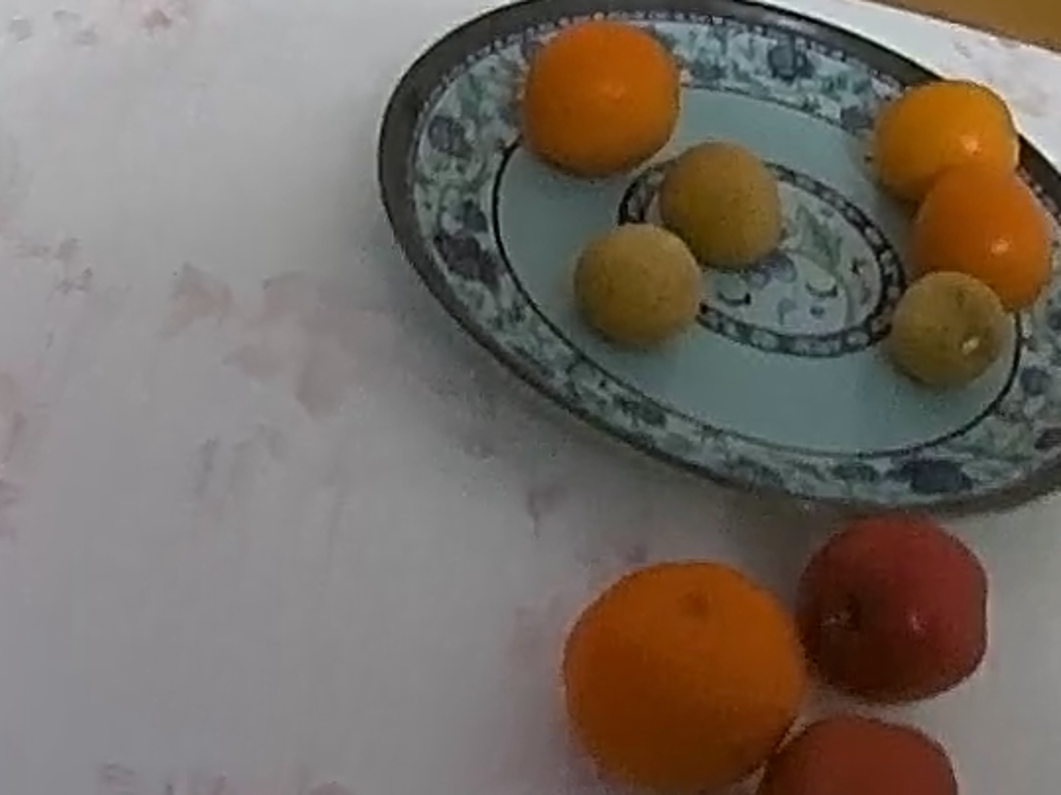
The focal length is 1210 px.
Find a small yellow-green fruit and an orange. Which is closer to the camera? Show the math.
Small yellow-green fruit: at (634, 284), depth ≈ 22.5 cm
Orange: at (687, 658), depth ≈ 17.1 cm
Comparison: 17.1 < 22.5
Closer: orange
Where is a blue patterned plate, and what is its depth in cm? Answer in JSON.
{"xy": [786, 400], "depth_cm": 23.9}
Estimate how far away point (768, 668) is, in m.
0.175
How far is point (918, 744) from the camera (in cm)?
17.2
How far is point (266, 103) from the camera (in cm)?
26.6
